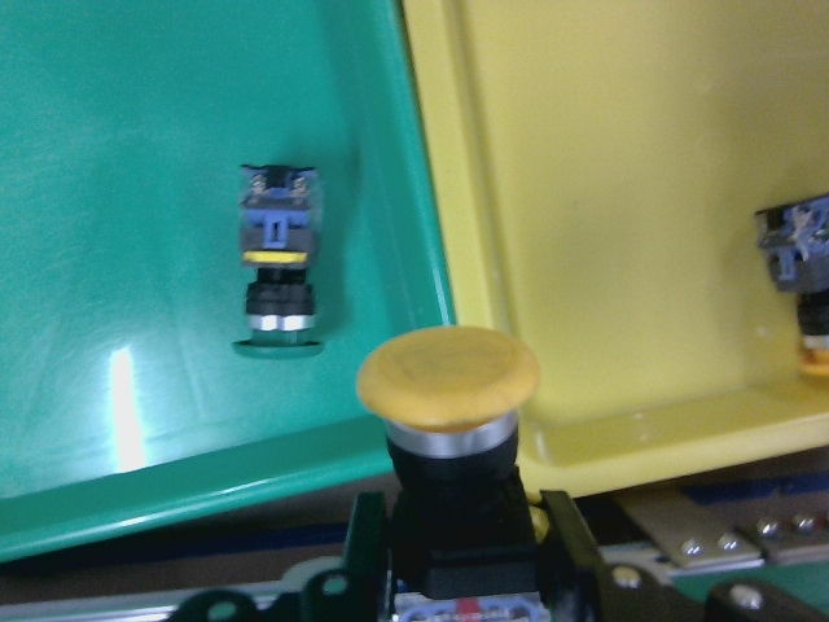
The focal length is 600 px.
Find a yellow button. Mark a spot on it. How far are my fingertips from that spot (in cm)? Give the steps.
Where the fingertips would meet: at (461, 528), depth ~ 16.0 cm
Yellow button: at (447, 379), depth ~ 12.4 cm
Ahead = object depth - fingertip depth = 12.4 - 16.0 = -3.6 cm
Right of the fingertips ~ -0.6 cm
Down from the fingertips ~ -4.4 cm
Total distance = sqrt(ahead**2 + right**2 + down**2) = sqrt((-3.6)**2 + (-0.6)**2 + (-4.4)**2) = 5.7 cm
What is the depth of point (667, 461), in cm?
26.0
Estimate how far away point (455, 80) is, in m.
0.24
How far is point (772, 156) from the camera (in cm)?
27.7
